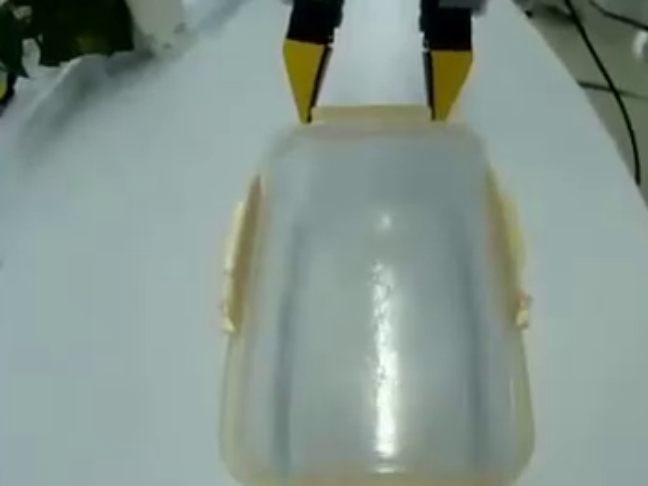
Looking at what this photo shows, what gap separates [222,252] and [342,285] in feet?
0.289

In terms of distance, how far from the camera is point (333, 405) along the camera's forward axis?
0.608ft

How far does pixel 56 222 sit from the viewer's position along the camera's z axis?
0.318 metres

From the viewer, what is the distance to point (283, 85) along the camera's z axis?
0.366m

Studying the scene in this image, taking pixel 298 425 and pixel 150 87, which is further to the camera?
pixel 150 87

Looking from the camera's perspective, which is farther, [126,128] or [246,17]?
[246,17]

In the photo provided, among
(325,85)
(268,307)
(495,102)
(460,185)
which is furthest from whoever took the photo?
(325,85)

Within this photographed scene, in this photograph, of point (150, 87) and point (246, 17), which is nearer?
point (150, 87)

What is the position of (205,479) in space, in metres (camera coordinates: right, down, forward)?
(-0.068, 0.121, 0.175)

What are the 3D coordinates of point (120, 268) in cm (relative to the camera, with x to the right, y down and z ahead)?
(-15.3, 1.2, 26.6)

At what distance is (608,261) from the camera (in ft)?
0.698

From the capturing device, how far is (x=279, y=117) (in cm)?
33.5

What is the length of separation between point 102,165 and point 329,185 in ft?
0.829

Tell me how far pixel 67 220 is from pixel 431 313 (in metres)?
0.328

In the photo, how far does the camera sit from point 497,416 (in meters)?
0.169

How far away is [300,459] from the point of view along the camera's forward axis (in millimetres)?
171

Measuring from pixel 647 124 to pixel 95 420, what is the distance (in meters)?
2.268

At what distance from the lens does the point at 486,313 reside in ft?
0.659

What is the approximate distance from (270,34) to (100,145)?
0.797 ft

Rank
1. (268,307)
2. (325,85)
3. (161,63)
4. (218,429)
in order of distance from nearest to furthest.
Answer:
(218,429) → (268,307) → (325,85) → (161,63)

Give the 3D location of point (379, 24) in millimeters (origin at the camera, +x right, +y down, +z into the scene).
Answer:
(58, -276, 433)

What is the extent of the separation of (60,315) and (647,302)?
1.397 ft

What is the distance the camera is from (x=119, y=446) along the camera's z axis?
19.1cm
